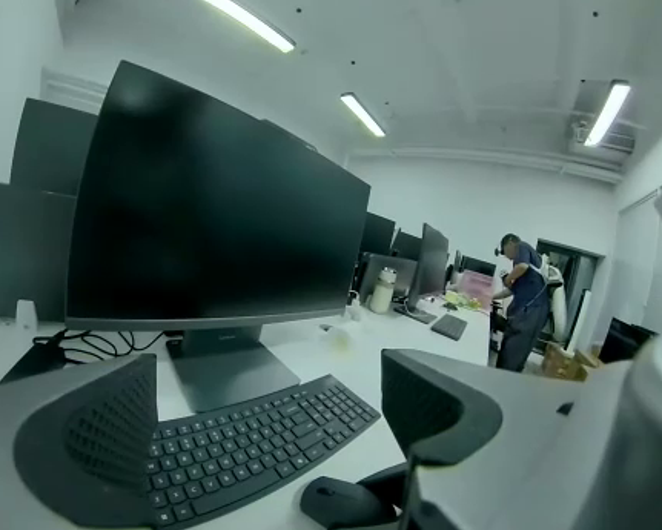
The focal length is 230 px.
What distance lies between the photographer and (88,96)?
1317mm

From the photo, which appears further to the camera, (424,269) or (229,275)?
(424,269)

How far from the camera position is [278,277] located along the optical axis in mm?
393

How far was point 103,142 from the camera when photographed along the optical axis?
152mm

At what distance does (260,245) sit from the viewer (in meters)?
0.35

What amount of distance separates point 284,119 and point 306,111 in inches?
22.73

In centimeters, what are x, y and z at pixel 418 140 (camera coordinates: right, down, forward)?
(181.1, -240.0, 420.0)

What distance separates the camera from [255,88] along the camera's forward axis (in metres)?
2.92

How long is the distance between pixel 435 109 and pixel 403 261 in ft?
11.75

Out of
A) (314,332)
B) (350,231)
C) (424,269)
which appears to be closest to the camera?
(350,231)

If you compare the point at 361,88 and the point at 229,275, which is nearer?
the point at 229,275

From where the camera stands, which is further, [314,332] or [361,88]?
[361,88]

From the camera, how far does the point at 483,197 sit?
12.427ft

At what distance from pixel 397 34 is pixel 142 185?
3364 millimetres

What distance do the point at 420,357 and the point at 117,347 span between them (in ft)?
1.57

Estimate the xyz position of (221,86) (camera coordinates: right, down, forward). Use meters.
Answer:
(-1.487, -2.586, 2.530)

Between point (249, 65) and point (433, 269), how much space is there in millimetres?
3799

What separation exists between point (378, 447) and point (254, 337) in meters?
0.32

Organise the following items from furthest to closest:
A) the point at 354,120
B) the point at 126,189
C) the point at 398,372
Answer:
the point at 354,120 > the point at 126,189 > the point at 398,372

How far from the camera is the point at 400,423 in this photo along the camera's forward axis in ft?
0.34

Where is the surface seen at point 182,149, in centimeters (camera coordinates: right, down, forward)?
(-17.7, -13.9, 22.2)

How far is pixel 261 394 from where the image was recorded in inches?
14.15

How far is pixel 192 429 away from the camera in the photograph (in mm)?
229
